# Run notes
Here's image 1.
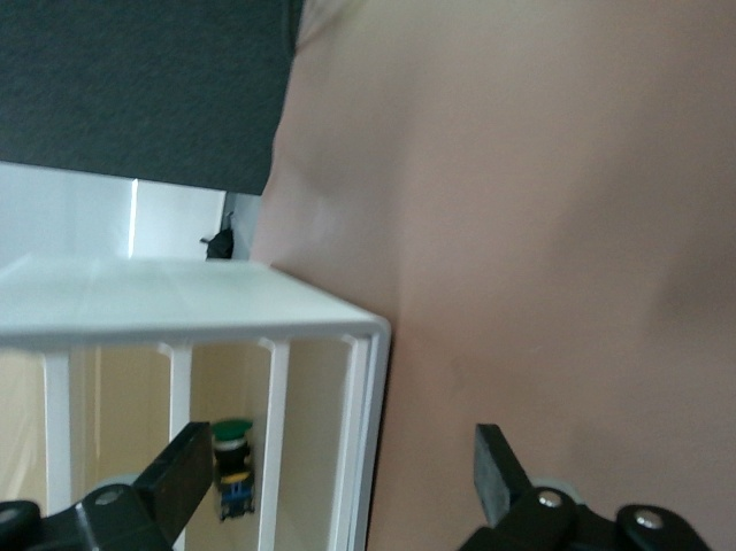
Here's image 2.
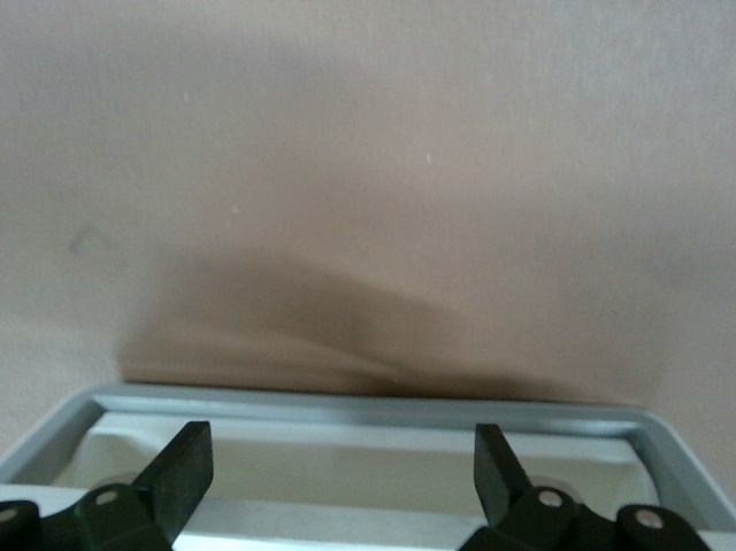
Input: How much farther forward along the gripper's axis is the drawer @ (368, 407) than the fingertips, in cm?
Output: 4.6 centimetres
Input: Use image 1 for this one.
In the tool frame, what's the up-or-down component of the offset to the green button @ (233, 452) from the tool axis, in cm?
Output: down: 11.1 centimetres
